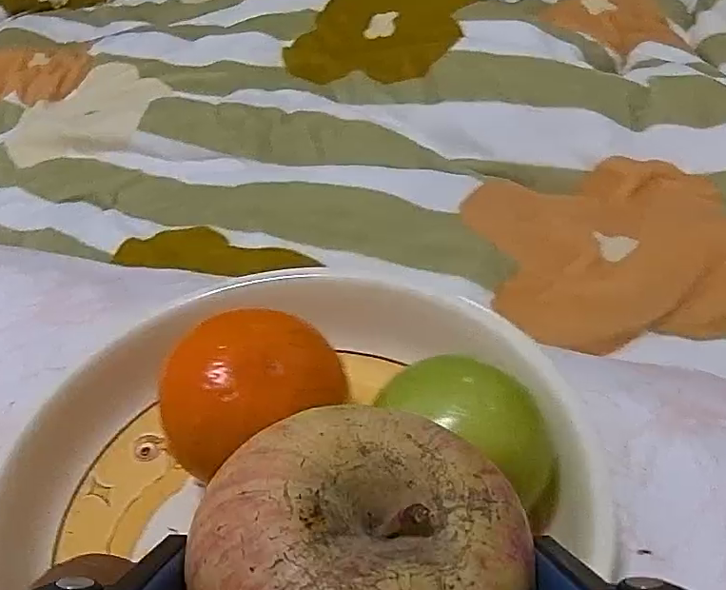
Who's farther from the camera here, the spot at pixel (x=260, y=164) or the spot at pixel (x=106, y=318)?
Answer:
spot at pixel (x=260, y=164)
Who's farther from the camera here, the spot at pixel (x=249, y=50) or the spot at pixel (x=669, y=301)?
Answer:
spot at pixel (x=249, y=50)
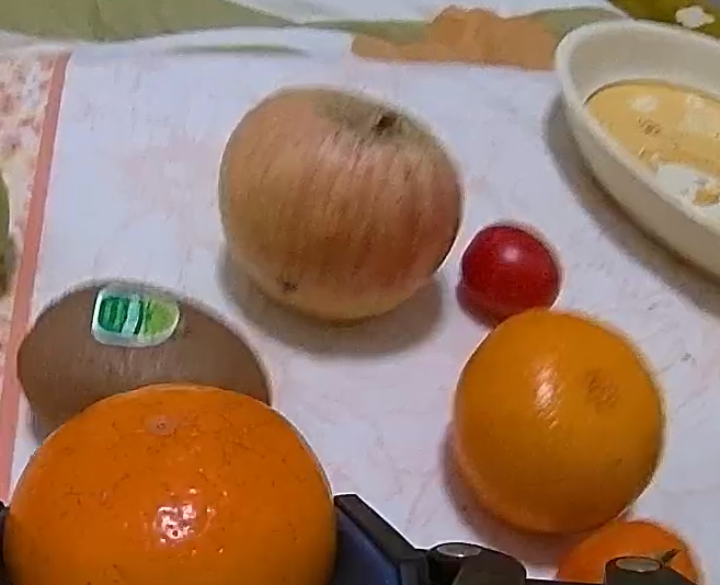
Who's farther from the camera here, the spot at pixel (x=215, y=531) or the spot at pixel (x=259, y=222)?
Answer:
spot at pixel (x=259, y=222)
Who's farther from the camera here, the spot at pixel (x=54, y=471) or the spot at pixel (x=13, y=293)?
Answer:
spot at pixel (x=13, y=293)
